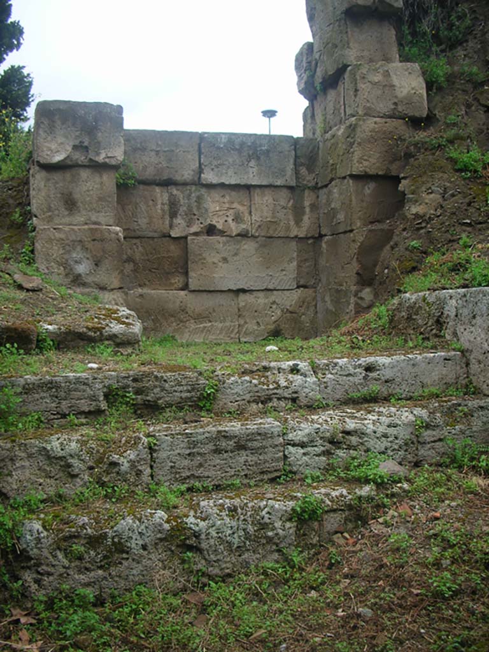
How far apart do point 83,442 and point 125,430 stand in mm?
319

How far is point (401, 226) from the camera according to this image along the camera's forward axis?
7.63m

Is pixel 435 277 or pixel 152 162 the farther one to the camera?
pixel 152 162

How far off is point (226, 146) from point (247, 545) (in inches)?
217

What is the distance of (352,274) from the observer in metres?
7.82

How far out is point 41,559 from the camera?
3834mm

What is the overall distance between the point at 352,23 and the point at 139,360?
533 cm

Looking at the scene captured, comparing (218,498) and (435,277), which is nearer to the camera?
(218,498)

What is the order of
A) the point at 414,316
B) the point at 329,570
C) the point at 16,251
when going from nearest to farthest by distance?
the point at 329,570 → the point at 414,316 → the point at 16,251

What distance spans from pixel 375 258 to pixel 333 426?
138 inches

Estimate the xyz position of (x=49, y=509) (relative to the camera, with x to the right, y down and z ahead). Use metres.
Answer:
(-1.22, 1.15, 4.05)

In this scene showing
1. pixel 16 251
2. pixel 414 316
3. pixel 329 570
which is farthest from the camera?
pixel 16 251

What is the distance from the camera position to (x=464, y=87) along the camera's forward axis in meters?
8.23

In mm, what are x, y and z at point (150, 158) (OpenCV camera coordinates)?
(-1173, -2095, 8094)

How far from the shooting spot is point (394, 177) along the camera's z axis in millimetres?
7926

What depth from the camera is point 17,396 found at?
4500 millimetres

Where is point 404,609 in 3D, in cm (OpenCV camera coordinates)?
(89, 158, 361)

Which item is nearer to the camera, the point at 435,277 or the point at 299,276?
the point at 435,277

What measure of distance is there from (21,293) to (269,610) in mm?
4154

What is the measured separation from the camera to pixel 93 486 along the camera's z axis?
4238mm

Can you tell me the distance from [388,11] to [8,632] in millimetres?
7908

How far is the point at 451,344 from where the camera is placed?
5.58 m

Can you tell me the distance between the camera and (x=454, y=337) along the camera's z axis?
5.61 meters
